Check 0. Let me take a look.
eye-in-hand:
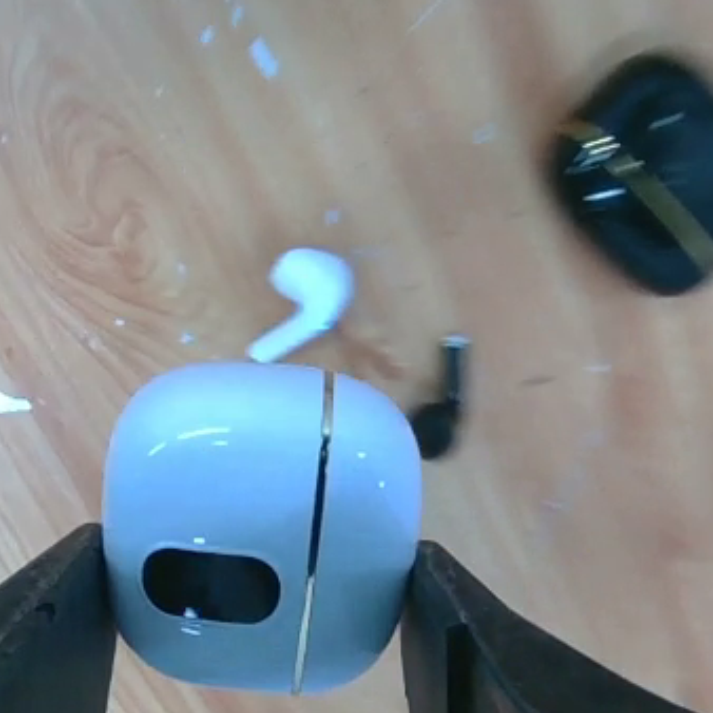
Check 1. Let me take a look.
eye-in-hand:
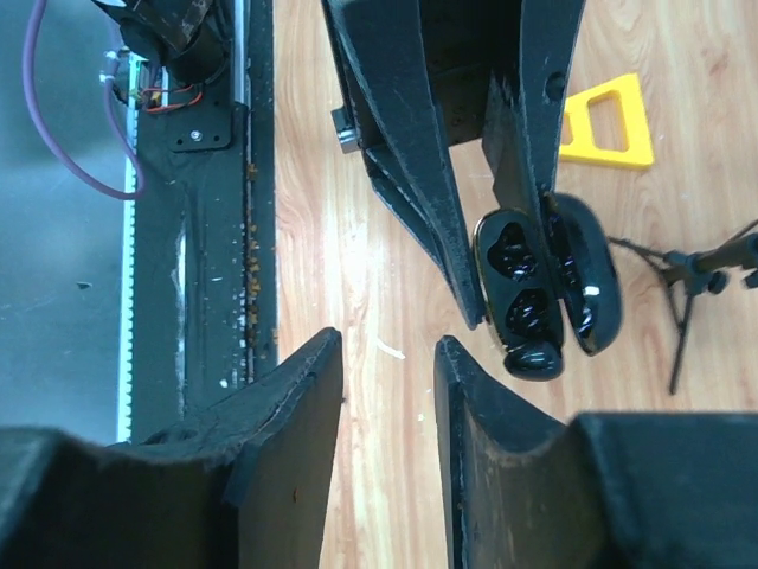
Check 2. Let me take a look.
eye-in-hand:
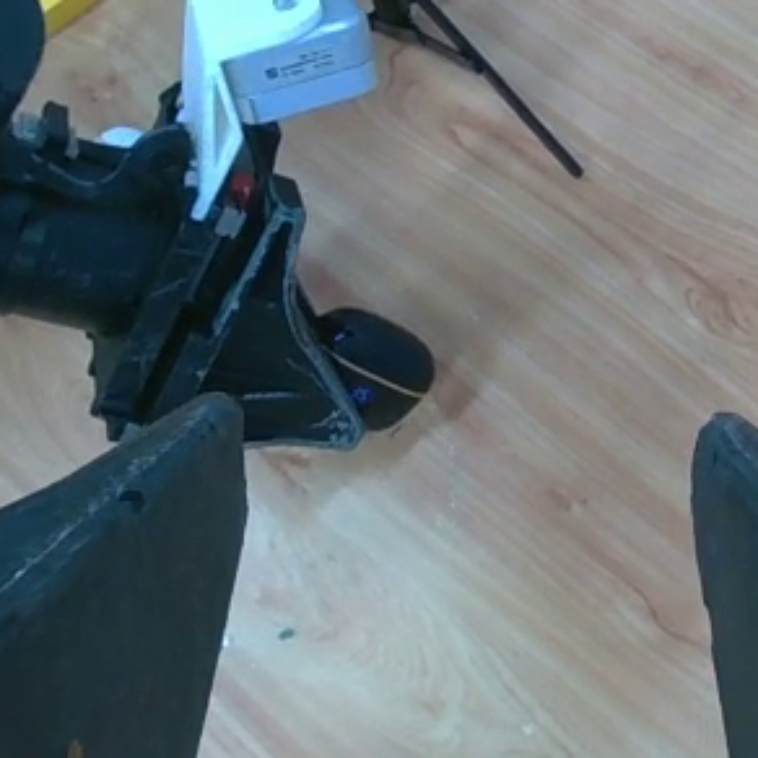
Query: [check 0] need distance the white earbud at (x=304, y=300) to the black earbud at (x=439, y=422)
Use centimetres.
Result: roughly 5.0 centimeters
